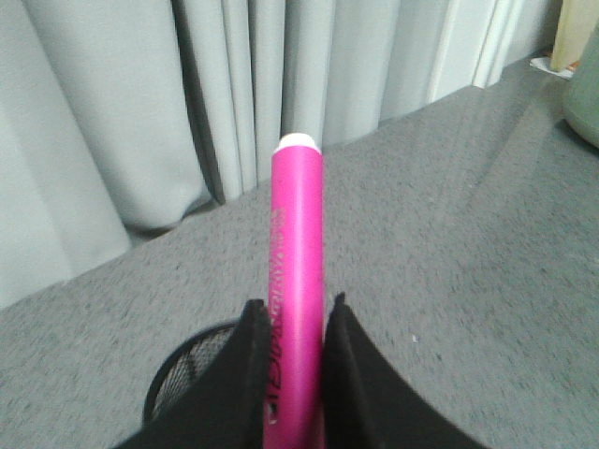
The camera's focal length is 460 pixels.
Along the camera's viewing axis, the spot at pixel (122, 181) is 0.42 metres out.
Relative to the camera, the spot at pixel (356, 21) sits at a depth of 0.53 metres.
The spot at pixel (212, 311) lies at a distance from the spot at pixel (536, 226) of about 0.34 metres.
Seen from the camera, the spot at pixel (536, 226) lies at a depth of 0.48 metres.
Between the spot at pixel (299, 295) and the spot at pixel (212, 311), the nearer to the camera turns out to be the spot at pixel (299, 295).
